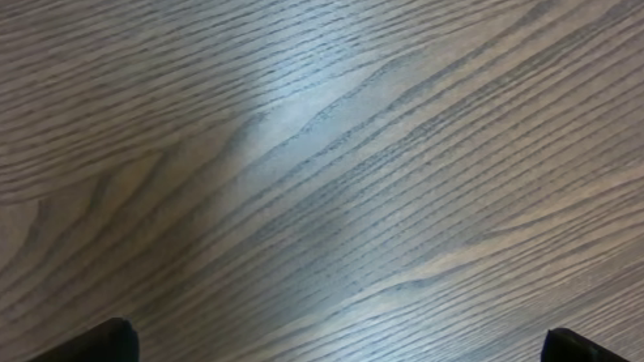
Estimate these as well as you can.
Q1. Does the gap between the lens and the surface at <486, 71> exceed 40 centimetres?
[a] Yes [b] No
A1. [b]

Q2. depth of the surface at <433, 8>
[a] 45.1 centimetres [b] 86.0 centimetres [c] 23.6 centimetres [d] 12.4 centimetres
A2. [c]

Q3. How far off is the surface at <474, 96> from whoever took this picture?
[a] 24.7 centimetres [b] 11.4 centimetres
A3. [a]

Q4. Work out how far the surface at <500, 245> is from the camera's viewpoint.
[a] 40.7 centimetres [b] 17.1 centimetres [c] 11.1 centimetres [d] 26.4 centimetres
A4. [d]

